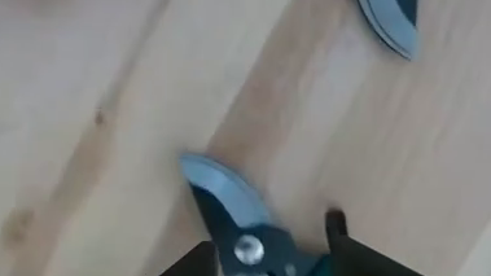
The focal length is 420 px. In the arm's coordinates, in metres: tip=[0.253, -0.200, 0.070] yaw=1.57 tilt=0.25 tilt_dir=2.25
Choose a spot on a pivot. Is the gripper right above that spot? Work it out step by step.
Pivot: pixel (249, 252)
Spot straight below the gripper: (224, 194)
Error right in the image ~ 0.011 m
Error up in the image ~ -0.026 m
Image right, in the arm's axes = (cos(yaw), sin(yaw)) = (cos(1.57), sin(1.57)) = (0.001, 1.000)
Image up, in the arm's axes = (-sin(yaw), cos(yaw)) = (-1.000, 0.001)
Move = error right * image right + error up * image up = 0.011 * (0.001, 1.000) + (-0.026) * (-1.000, 0.001) = (0.026, 0.011) m
Goal = tip + move = (0.253, -0.200) + (0.026, 0.011) = (0.279, -0.189) m
Length of the move = sqrt(0.026**2 + 0.011**2) = 0.028 m
Lined up (within 0.02 m)? 0.028 >= 0.02, so no
